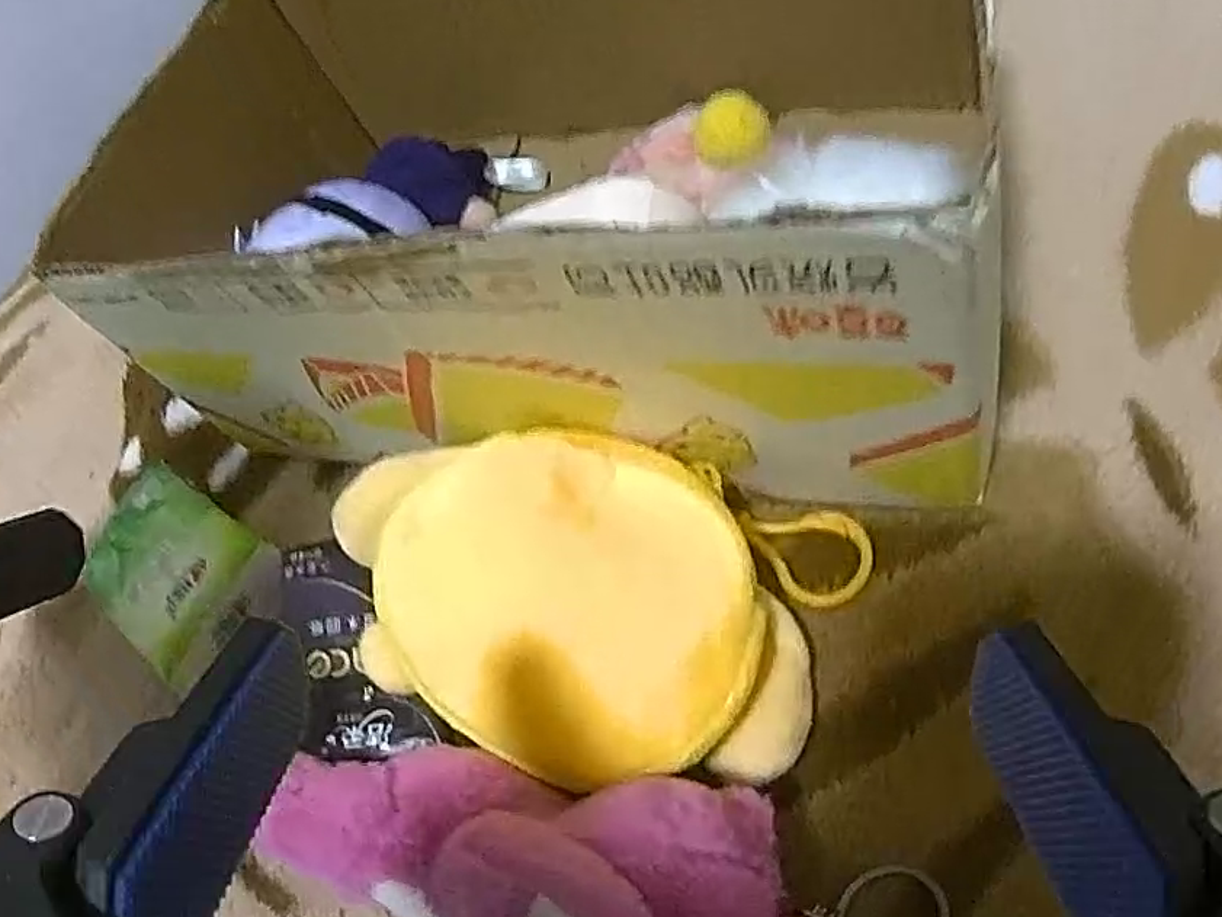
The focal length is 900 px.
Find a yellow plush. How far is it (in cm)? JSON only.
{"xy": [567, 589], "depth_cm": 18.2}
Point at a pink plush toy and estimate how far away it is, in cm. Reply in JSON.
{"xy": [640, 897], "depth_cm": 13.3}
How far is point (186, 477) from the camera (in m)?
0.302
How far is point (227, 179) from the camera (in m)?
0.281
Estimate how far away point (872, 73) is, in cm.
26.8
